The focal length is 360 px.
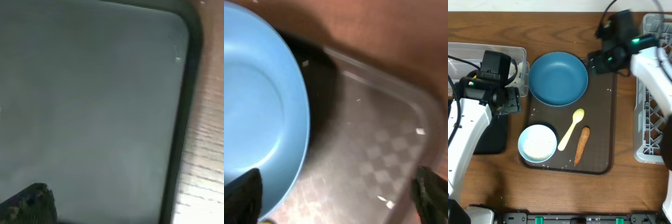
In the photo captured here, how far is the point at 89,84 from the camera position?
246 millimetres

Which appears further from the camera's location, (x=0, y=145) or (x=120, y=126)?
(x=0, y=145)

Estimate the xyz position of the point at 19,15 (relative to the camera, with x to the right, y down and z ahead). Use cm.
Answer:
(-6.0, -6.4, 24.9)

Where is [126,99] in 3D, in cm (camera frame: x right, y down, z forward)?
(1.0, -0.8, 24.1)

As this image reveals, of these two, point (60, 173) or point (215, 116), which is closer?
point (215, 116)

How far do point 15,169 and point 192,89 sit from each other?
137 mm

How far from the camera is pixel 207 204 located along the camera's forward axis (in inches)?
9.69

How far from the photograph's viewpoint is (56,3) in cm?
24.0

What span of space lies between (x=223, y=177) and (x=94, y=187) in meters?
0.089

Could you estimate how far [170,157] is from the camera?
241mm

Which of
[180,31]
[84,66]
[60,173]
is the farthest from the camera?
[60,173]

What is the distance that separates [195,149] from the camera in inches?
9.44

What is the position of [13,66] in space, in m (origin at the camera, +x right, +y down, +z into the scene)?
(-0.065, -0.031, 0.257)

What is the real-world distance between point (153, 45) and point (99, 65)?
0.038 metres

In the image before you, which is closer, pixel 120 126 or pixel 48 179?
pixel 120 126

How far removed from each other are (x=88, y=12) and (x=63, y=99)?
6.1 centimetres

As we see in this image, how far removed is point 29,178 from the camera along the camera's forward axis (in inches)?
10.72

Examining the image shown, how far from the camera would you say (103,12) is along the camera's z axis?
0.764ft

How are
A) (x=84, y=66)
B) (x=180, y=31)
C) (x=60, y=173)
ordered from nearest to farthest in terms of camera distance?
(x=180, y=31) → (x=84, y=66) → (x=60, y=173)

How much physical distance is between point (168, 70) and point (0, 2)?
12.0 centimetres

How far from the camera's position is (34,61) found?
0.252 meters

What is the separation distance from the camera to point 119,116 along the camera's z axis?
245 millimetres

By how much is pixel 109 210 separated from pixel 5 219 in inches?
7.46
